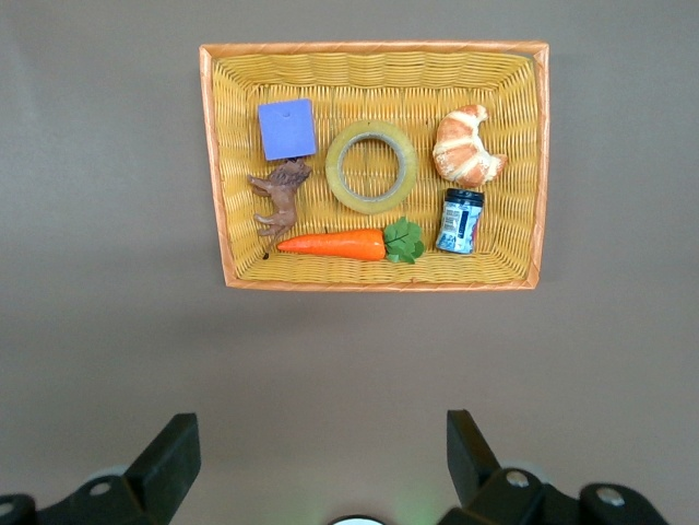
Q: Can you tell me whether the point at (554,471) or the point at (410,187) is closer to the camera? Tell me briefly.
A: Pretty sure it's the point at (410,187).
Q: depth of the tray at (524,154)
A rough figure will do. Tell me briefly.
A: The depth is 51 cm.
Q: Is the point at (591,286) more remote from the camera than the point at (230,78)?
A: yep
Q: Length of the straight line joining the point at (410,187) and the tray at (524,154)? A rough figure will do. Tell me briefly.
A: ~14 cm
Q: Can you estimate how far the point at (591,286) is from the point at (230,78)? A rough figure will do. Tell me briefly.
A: 53 cm or so.
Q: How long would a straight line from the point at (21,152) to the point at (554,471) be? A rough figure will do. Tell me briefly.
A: 86 cm
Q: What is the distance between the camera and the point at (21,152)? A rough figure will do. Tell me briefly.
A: About 55 cm.
